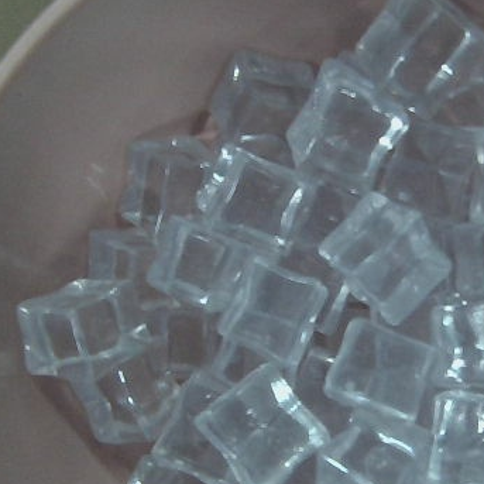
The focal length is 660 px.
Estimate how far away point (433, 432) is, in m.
0.160
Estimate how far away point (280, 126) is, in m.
0.176
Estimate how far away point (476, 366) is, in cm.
16.2
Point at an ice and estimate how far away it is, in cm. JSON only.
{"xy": [373, 330], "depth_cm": 16.2}
